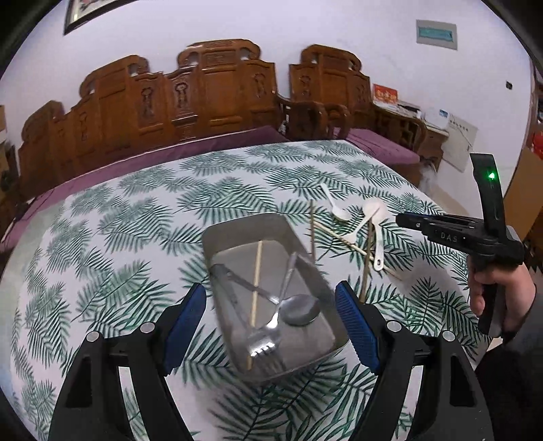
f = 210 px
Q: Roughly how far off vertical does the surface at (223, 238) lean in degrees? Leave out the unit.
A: 1
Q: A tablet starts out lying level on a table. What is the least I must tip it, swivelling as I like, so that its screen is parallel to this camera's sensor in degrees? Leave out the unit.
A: 50
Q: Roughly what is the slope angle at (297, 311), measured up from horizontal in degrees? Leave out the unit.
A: 13
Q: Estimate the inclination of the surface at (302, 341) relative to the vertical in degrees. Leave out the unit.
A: 86
